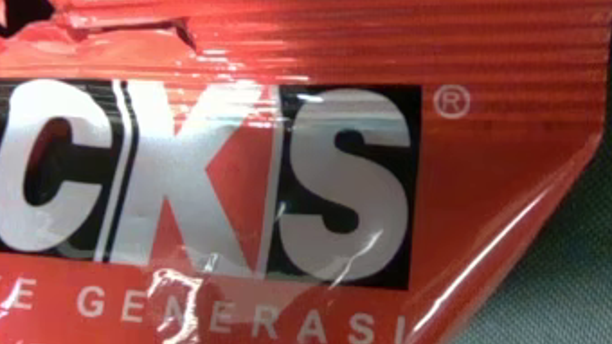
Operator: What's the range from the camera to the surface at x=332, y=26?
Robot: roughly 77 millimetres
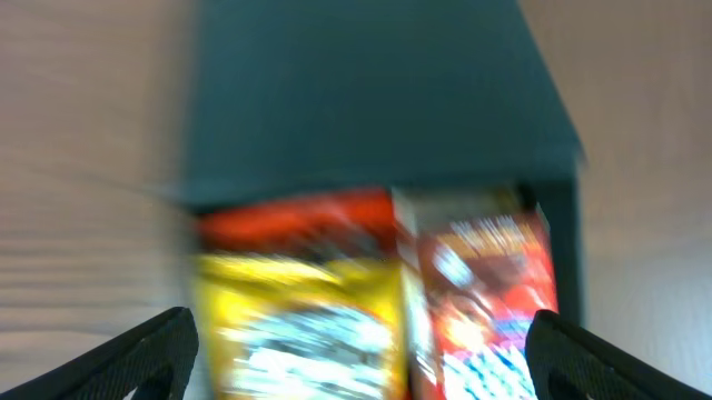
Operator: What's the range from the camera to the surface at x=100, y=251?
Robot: roughly 233 millimetres
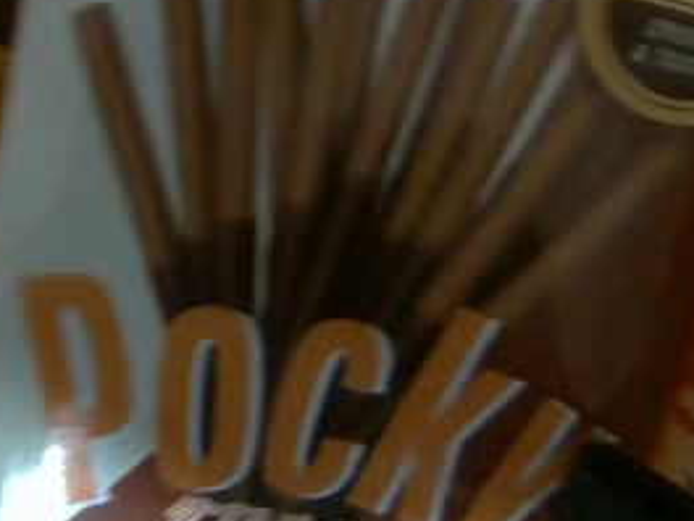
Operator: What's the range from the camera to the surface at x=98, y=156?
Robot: roughly 78 millimetres
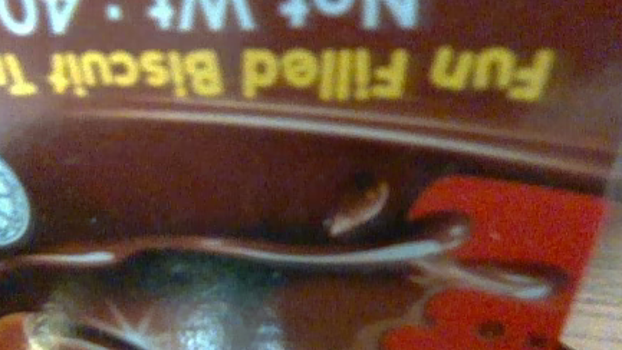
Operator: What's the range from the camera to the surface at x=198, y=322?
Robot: roughly 60 millimetres
